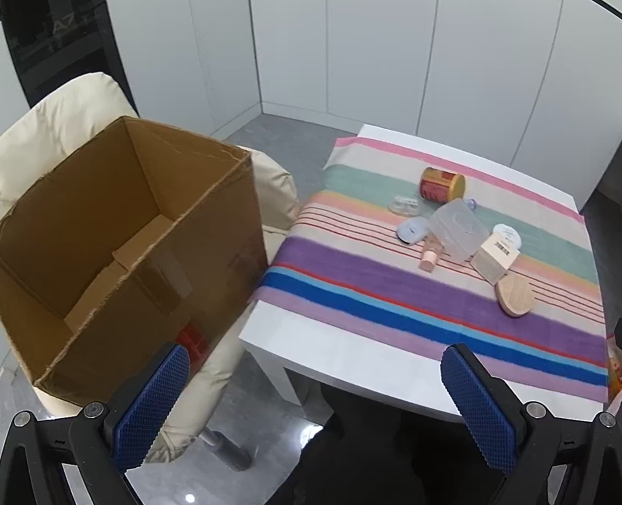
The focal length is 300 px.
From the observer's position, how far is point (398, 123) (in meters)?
1.278

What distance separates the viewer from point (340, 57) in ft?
3.789

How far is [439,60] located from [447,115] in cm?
25.4

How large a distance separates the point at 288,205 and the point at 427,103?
102.3 centimetres

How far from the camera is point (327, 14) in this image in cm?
101.2

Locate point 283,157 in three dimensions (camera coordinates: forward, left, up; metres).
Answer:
(1.335, 0.129, 0.437)

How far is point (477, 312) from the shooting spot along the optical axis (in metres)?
0.351

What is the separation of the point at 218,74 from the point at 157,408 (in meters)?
1.499

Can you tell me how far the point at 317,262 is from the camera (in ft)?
1.343

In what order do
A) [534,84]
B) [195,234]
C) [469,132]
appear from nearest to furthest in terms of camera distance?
[195,234] < [534,84] < [469,132]

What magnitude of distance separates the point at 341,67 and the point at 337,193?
1.039 metres

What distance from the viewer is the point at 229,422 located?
2.198 feet

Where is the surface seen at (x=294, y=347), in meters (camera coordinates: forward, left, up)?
(0.337, 0.019, -0.110)

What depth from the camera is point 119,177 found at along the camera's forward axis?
408 millimetres

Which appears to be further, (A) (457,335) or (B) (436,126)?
(B) (436,126)

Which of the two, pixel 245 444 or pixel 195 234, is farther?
pixel 245 444

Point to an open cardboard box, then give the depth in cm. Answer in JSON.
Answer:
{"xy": [121, 242], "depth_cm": 46.6}

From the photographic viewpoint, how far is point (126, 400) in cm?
6.6

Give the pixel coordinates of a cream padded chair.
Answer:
(18,159)
